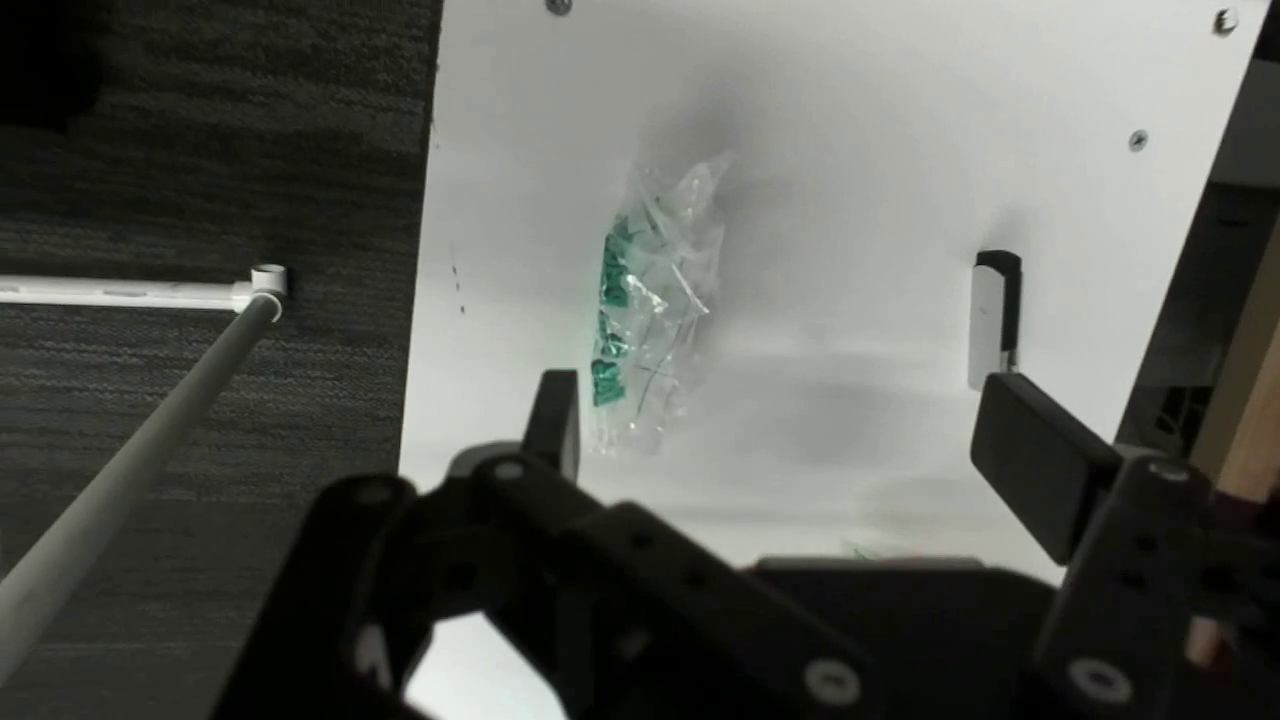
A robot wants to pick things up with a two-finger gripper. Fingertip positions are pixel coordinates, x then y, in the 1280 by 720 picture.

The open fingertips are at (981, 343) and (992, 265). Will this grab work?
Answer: No

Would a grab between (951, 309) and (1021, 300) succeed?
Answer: Yes

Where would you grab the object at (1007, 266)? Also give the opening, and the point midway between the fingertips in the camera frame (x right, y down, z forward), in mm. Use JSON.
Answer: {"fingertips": [[943, 312], [1028, 303]], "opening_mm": 37, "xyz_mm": [130, -21, 278]}

